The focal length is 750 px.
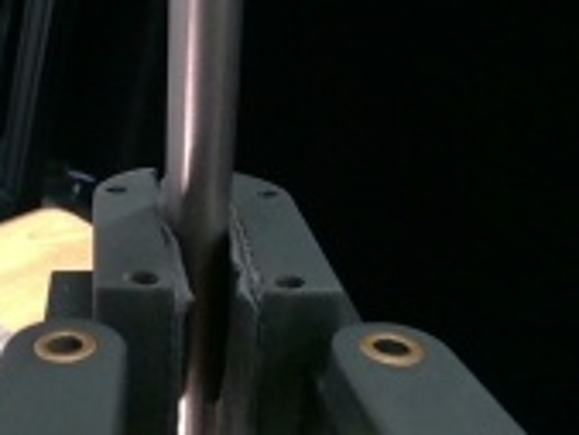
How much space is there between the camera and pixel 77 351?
0.07 metres

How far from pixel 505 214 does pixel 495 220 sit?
0.01 meters

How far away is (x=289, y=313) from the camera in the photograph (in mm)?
82

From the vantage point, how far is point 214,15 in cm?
8.7

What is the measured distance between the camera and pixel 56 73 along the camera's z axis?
1.60 m

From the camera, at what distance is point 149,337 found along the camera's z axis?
0.08 meters

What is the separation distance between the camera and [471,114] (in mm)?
727

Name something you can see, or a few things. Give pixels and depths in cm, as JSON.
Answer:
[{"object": "slim upright metal utensil handle", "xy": [203, 56], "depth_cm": 8.8}]

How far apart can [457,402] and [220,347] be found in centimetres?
3.6

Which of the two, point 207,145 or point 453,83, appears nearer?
point 207,145

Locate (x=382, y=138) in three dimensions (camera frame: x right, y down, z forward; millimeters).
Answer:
(86, -77, 768)

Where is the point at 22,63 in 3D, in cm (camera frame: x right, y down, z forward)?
(-58.7, -34.3, 157.5)

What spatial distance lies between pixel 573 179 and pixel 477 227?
91mm

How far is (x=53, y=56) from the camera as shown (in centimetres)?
156.6

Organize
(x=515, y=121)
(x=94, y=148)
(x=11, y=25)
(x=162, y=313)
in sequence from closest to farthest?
(x=162, y=313) → (x=515, y=121) → (x=94, y=148) → (x=11, y=25)

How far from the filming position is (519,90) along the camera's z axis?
0.71 meters

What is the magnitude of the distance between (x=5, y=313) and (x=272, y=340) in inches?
19.56

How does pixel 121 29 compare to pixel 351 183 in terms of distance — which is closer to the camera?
pixel 351 183
